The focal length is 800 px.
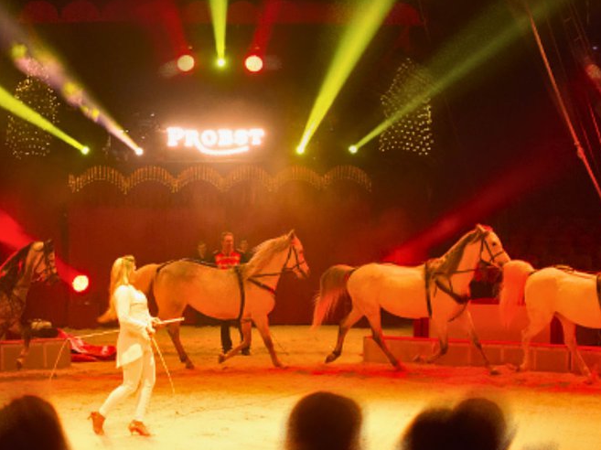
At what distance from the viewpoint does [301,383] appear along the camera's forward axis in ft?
33.6

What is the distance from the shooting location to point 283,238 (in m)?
11.9

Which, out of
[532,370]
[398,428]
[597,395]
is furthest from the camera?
[532,370]

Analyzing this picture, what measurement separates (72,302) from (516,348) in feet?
34.7

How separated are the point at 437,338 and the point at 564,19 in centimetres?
537

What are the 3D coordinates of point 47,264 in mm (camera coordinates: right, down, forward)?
(-3463, 544, 10833)

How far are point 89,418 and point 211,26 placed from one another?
12.3 m

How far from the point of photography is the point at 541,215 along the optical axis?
17.2 meters

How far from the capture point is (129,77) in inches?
718

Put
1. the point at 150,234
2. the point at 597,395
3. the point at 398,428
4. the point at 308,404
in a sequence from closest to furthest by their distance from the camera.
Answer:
the point at 308,404 → the point at 398,428 → the point at 597,395 → the point at 150,234

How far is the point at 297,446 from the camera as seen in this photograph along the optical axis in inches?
123

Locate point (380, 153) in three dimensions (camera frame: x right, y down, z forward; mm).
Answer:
(1805, -1606, 18064)

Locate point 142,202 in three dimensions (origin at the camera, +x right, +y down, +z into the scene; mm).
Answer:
(-3666, -516, 18473)

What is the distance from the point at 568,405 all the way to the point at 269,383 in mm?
3686

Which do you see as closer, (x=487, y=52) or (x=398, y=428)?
(x=398, y=428)

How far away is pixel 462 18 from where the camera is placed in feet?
51.7

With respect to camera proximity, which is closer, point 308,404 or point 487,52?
point 308,404

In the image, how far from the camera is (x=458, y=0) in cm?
1560

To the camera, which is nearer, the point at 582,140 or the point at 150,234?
the point at 582,140

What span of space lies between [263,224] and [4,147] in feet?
19.4

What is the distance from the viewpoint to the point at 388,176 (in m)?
18.4

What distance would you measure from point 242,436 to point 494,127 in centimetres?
1161

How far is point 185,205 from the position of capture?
18.6 m
